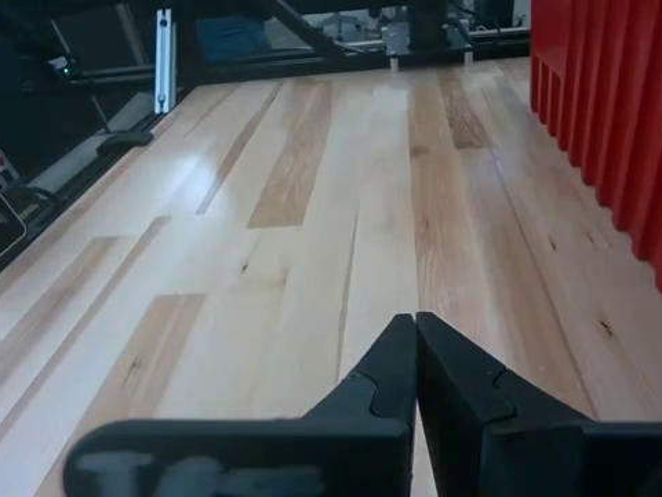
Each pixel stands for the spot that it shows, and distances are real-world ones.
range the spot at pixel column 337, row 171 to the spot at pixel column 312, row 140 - 8.5 cm.
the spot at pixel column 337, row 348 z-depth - 25.3 cm.
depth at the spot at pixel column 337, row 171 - 42.3 cm.
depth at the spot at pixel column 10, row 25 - 70.0 cm.
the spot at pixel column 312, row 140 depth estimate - 49.0 cm.
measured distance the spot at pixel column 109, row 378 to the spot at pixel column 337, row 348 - 13.0 cm.
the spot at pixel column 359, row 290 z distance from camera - 28.8 cm.
